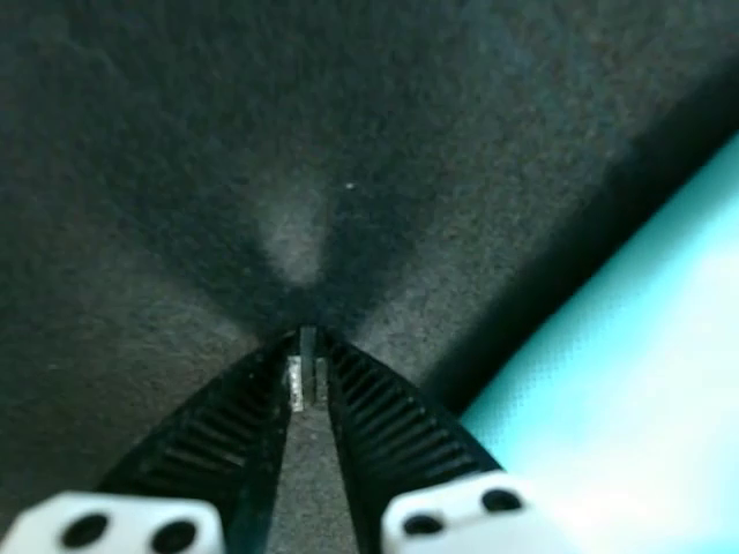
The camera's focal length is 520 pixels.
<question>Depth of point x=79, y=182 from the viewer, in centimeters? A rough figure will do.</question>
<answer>I'd estimate 13 cm.</answer>
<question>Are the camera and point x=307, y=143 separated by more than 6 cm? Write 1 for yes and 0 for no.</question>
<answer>1</answer>
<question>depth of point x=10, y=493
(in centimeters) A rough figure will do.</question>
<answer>That's 15 cm.</answer>
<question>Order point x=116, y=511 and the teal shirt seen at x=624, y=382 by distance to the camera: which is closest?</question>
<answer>Point x=116, y=511, by the look of it.</answer>
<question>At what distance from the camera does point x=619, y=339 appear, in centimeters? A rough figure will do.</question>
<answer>Roughly 14 cm.</answer>
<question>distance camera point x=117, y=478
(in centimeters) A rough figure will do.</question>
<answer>Approximately 8 cm.</answer>
